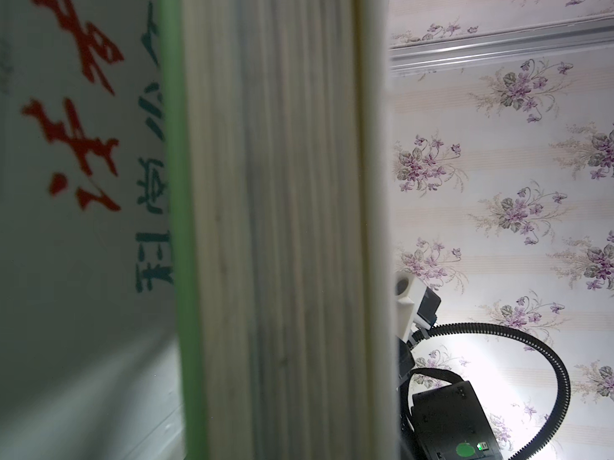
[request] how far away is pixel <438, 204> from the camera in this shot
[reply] 62.4cm
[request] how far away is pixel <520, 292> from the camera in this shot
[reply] 61.4cm
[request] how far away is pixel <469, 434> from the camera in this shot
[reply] 27.0cm
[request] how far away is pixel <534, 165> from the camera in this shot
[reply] 58.3cm
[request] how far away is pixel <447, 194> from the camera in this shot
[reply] 61.9cm
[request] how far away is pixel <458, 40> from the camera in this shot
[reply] 54.4cm
